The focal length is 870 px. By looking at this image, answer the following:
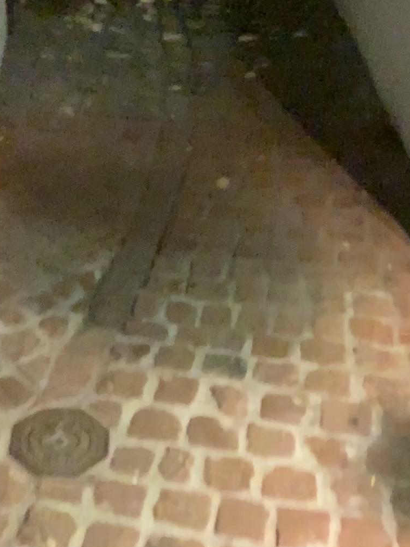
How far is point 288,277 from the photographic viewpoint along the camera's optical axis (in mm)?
2256

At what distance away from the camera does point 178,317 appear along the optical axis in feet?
6.80

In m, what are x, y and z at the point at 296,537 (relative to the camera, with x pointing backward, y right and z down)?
(-1.53, 0.16, 0.47)

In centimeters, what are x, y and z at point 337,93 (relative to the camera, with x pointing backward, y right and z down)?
(-337, 50, -68)

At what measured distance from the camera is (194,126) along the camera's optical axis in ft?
9.99

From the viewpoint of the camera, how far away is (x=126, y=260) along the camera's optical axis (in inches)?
89.3

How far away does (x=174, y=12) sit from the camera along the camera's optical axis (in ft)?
13.4

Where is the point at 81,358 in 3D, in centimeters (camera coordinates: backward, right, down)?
(-191, -27, 19)

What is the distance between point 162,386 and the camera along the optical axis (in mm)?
1852

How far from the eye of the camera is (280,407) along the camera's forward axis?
5.98ft

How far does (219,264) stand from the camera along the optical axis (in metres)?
2.29

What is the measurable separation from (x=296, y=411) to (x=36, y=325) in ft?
2.06

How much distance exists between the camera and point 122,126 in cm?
296

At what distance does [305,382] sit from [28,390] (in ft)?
1.96
